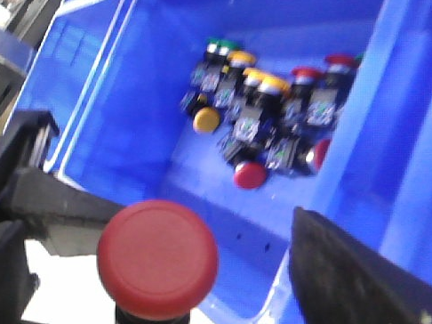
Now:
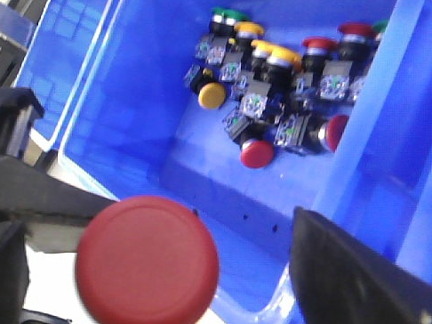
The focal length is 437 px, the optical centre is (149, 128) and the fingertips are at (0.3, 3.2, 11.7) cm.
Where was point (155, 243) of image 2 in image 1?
[165, 238]
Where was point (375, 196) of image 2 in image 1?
[355, 211]
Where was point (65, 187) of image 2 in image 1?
[83, 195]
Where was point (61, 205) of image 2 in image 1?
[80, 210]
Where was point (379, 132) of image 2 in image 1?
[358, 153]
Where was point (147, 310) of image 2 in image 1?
[158, 291]
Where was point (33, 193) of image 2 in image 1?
[56, 199]
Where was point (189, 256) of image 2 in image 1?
[193, 250]
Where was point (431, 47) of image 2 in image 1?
[402, 78]
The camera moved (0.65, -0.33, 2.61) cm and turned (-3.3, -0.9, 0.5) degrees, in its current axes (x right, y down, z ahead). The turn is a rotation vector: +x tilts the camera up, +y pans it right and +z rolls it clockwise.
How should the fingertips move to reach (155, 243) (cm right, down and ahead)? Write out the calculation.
In image 1: (165, 238)
Lens distortion: small
With the camera's turn undone = (165, 238) rotated by (3.3, 0.9, -0.5) degrees = (172, 211)
Parallax in y = 211 - 243 = -32 px
Pixels from centre = 211 - 128 = 83 px
Depth = (focal length * move down - pixels from centre * move ahead) / parallax = (437 * (-0.33) - 83 * 2.61) / (-32) = (-144.21 - 216.63) / (-32) = -360.84 / (-32) = 11.3 cm
Right of the camera = (x - centre x) * depth / focal length = (155 - 149) * 11.3 / 437 = 0.2 cm
Down from the camera = (y - centre y) * depth / focal length = (243 - 128) * 11.3 / 437 = 3.0 cm
Offset = (right, down, depth) - fingertips = (0.2, 3.0, 11.3) - (0.3, 3.2, 11.7) = (-0.1, -0.2, -0.4) cm
Is that point where the fingertips would close? yes
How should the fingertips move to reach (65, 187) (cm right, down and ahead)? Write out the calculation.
In image 1: (83, 195)
Lens distortion: small
With the camera's turn undone = (83, 195) rotated by (3.3, 0.9, -0.5) degrees = (91, 170)
Parallax in x = 91 - 65 = 26 px
Pixels from centre = 91 - 149 = -58 px
Depth = (focal length * move right - pixels from centre * move ahead) / parallax = (437 * 0.65 - (-58) * 2.61) / 26 = (284.05 - (-151.38)) / 26 = 435.43 / 26 = 16.7 cm
Right of the camera = (x - centre x) * depth / focal length = (65 - 149) * 16.7 / 437 = -3.2 cm
Down from the camera = (y - centre y) * depth / focal length = (187 - 128) * 16.7 / 437 = 2.3 cm
Offset = (right, down, depth) - fingertips = (-3.2, 2.3, 16.7) - (0.3, 3.2, 11.7) = (-3.5, -0.9, 5.0) cm
Is that point where the fingertips would close? no
